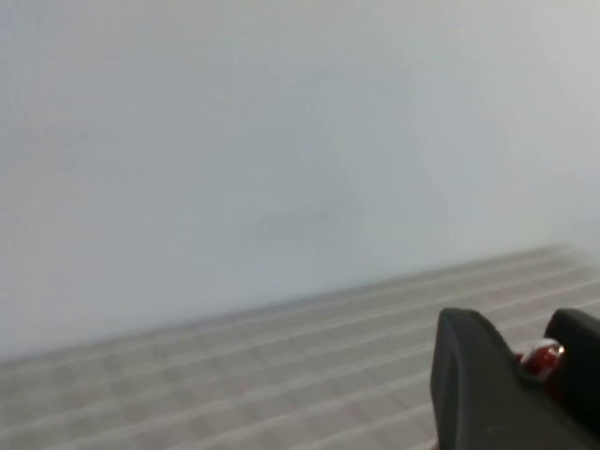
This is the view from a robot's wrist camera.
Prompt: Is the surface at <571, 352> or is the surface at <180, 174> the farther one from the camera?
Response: surface at <180, 174>

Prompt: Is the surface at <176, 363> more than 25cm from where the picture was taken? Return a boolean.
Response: true

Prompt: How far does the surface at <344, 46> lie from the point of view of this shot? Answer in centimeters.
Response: 51.8

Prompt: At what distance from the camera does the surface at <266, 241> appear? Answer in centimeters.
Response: 57.1

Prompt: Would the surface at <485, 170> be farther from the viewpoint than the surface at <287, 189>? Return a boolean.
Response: true

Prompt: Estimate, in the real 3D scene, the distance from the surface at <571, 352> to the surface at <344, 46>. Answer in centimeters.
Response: 45.4

